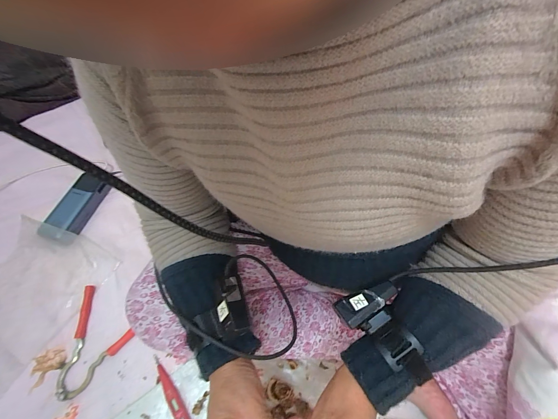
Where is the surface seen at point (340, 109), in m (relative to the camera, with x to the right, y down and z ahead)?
(0.036, -0.058, 0.151)

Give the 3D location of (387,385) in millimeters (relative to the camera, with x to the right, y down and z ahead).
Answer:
(99, 160, 238)

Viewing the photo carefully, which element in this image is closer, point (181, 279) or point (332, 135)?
point (332, 135)

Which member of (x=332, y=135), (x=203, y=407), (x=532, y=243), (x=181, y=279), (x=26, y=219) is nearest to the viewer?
(x=332, y=135)

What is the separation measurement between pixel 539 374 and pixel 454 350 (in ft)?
0.535

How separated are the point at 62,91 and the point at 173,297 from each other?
0.754 meters

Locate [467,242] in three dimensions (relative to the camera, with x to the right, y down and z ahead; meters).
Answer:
(0.186, 0.033, 0.257)

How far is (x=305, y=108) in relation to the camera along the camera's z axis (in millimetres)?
151

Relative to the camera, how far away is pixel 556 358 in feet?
0.951

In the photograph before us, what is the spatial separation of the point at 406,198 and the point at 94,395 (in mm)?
527

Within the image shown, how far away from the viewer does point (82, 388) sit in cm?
41.3

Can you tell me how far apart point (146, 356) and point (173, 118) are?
41.1 cm

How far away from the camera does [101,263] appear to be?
50.2 centimetres

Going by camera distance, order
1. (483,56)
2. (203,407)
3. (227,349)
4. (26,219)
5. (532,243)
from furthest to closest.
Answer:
(26,219), (203,407), (227,349), (532,243), (483,56)

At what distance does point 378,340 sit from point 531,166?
7.71 inches

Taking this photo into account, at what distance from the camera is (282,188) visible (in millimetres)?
187

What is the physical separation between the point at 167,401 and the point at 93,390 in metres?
0.122

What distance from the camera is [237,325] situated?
0.264 m

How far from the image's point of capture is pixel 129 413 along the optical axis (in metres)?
0.396

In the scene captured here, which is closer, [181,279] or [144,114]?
[144,114]

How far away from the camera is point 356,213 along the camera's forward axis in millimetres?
187

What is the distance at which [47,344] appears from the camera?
1.425 feet

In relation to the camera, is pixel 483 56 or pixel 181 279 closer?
pixel 483 56
